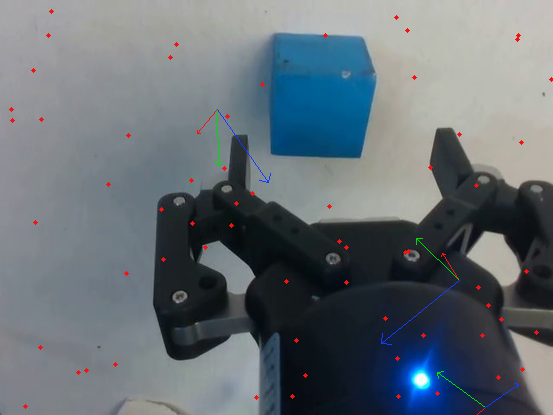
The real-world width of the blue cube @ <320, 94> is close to two inches.
